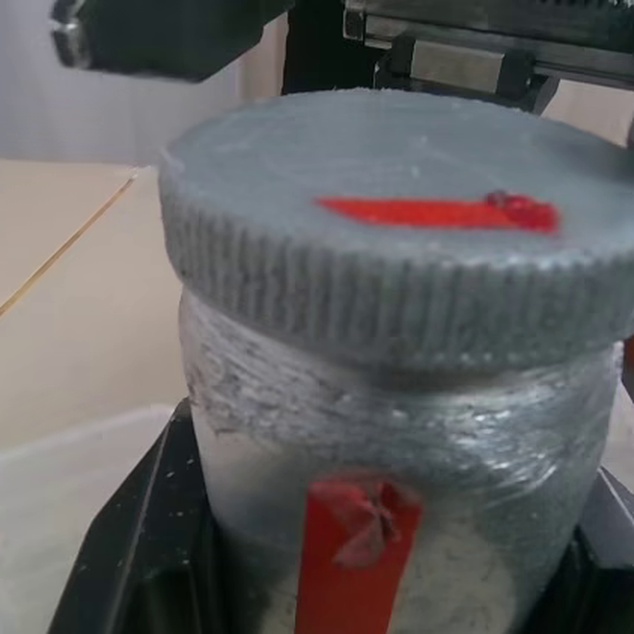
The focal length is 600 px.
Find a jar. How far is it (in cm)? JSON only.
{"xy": [401, 469], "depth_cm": 5.3}
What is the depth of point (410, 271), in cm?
4.8
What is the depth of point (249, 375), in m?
0.05
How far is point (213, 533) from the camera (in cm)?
6.4
